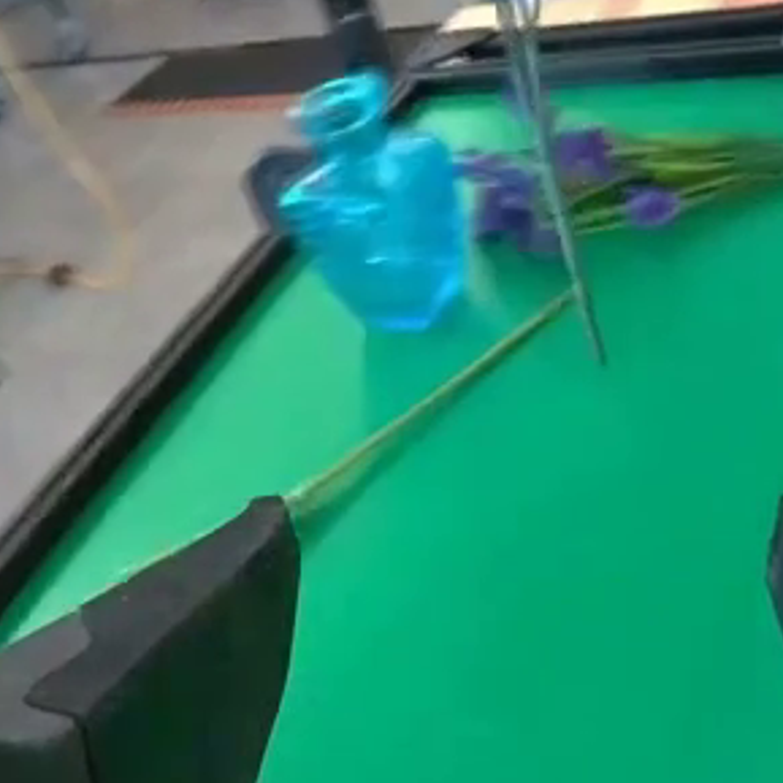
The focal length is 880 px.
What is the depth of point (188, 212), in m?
2.606
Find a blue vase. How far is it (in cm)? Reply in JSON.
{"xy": [372, 212], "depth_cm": 41.9}
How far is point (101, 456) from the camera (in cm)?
45.4
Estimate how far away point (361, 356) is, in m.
0.476
